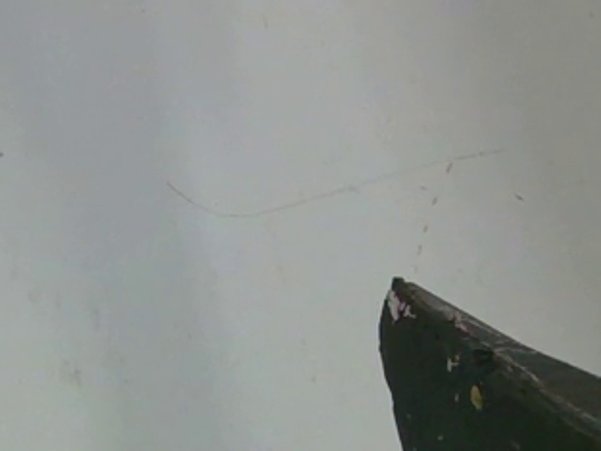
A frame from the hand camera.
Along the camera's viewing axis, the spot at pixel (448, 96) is 0.438m out.
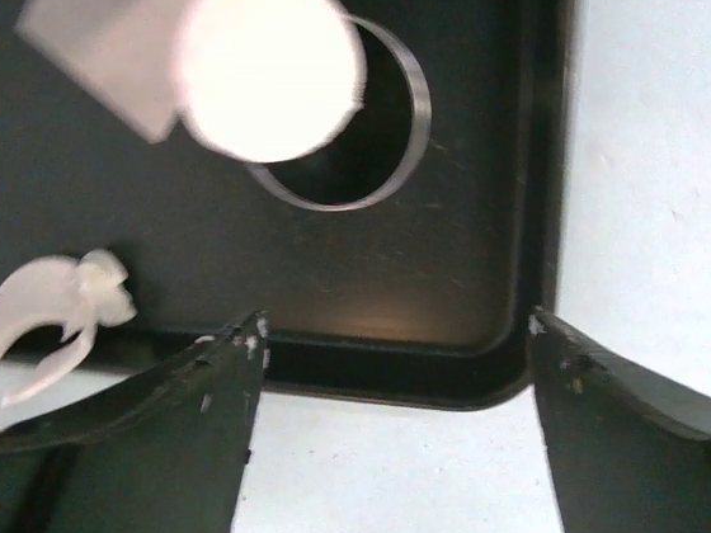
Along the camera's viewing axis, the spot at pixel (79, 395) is 0.321m out.
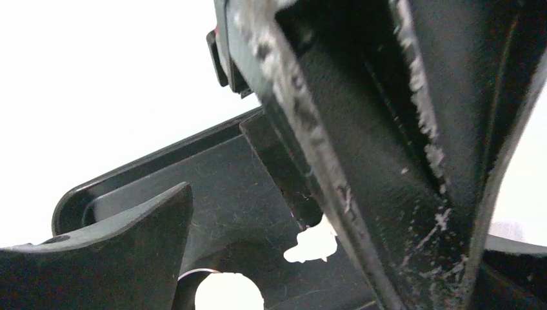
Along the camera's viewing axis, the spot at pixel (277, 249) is 0.283m out.
